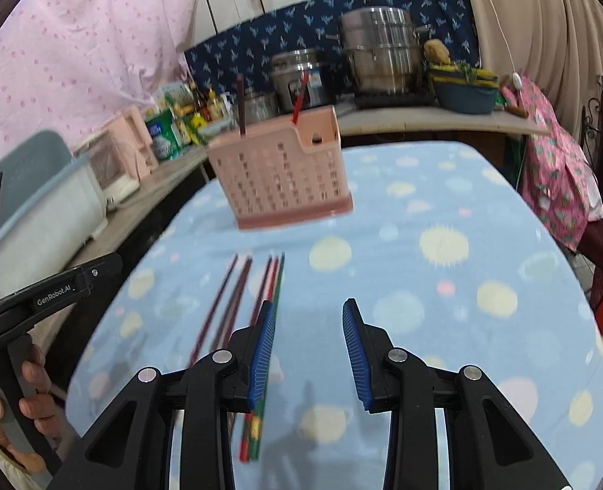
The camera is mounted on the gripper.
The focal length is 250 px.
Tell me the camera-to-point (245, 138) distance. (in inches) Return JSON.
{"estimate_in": 11.9}
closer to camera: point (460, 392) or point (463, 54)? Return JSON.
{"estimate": "point (460, 392)"}
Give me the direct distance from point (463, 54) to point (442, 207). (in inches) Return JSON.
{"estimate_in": 37.5}
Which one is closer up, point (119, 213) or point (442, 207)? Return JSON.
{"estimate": "point (442, 207)"}
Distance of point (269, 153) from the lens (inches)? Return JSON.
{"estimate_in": 12.4}
